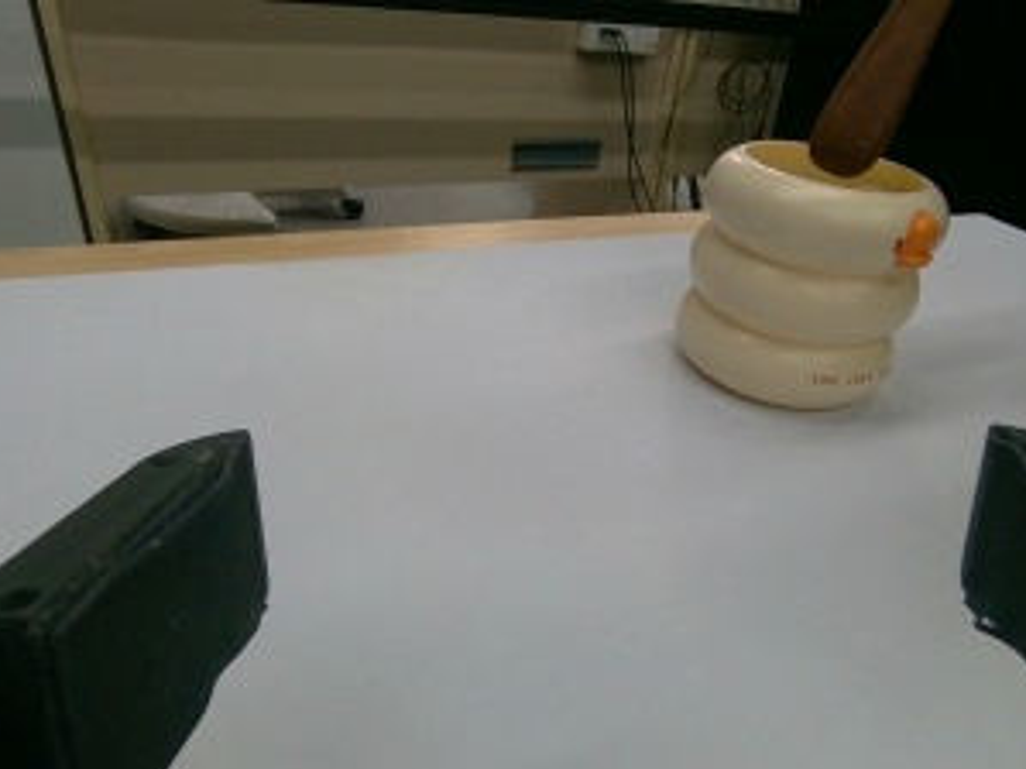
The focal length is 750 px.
the cream holder at (814, 242) width estimate - 9.7 cm
the cream holder at (814, 242) depth - 28.9 cm
sensor-to-handle distance - 29.6 cm
